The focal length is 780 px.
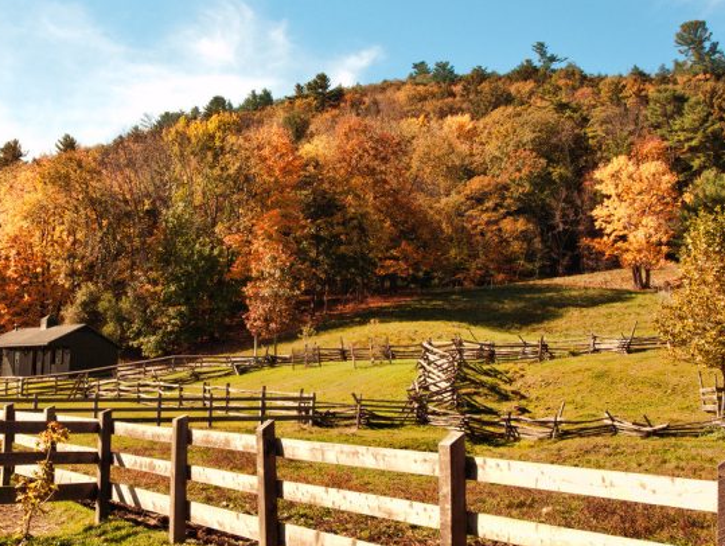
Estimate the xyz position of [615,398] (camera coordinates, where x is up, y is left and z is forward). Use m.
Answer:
(-5.19, -10.20, 34.03)

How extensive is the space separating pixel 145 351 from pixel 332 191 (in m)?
22.1

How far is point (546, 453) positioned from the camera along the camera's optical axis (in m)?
22.7

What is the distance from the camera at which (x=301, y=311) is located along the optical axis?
68601 millimetres

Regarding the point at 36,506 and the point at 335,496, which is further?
the point at 36,506

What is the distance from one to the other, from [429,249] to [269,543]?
6265 cm

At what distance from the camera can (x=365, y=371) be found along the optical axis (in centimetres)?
4335

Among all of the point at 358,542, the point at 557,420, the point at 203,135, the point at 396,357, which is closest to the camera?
the point at 358,542

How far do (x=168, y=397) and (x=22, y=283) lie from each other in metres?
38.4

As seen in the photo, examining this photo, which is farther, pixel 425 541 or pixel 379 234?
pixel 379 234

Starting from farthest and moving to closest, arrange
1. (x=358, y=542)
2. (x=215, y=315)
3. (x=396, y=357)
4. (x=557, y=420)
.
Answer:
(x=215, y=315), (x=396, y=357), (x=557, y=420), (x=358, y=542)

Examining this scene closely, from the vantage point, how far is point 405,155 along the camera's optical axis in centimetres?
7453

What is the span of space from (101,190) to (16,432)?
198 ft

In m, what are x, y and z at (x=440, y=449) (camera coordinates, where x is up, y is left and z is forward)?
(-1.46, -0.62, 6.57)

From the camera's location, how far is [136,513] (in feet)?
35.8

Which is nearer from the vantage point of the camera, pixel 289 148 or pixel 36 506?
pixel 36 506

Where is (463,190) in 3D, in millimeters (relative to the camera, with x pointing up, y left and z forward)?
(7755, -9162, 75617)

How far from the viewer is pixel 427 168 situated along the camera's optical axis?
261 feet

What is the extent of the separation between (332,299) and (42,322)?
2637cm

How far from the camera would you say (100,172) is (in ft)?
227

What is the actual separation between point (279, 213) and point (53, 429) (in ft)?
175

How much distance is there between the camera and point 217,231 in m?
65.9

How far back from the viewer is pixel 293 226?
63.8m
